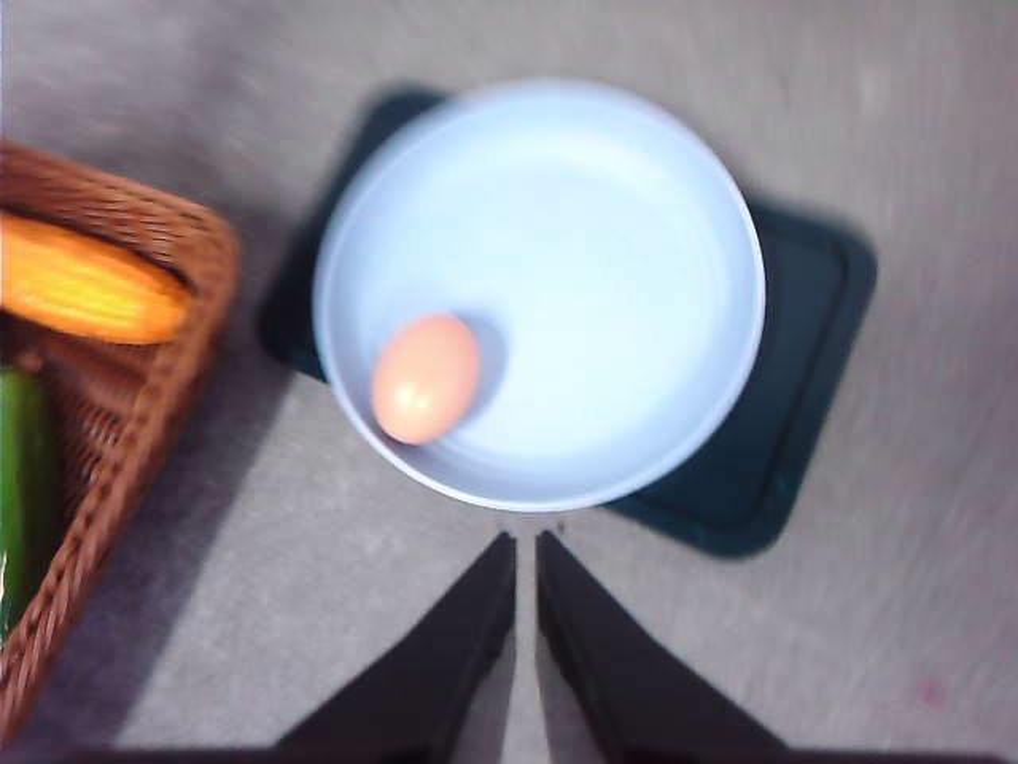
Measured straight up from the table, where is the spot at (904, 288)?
approx. 0 mm
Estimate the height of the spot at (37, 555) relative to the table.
approx. 32 mm
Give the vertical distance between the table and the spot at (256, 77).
approx. 0 mm
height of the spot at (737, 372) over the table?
approx. 31 mm
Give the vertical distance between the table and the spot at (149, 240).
approx. 41 mm
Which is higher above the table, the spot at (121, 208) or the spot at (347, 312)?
the spot at (121, 208)
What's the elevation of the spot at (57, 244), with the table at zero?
approx. 55 mm
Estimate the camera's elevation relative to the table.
approx. 328 mm
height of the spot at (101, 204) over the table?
approx. 54 mm
